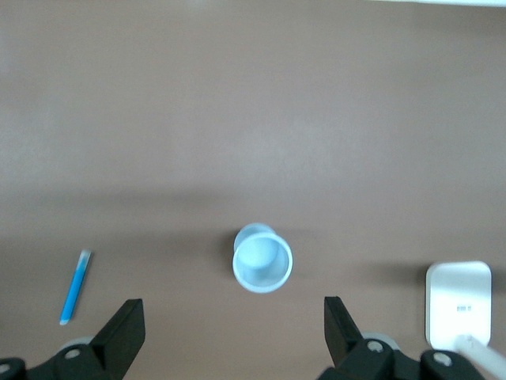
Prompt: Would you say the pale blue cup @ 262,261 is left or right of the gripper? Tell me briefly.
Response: Right, that's it.

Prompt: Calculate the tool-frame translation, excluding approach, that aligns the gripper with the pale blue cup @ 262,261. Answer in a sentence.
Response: The gripper should go 1 inch right and 4 inches down.

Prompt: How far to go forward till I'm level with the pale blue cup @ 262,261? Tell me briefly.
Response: 15 inches ahead.

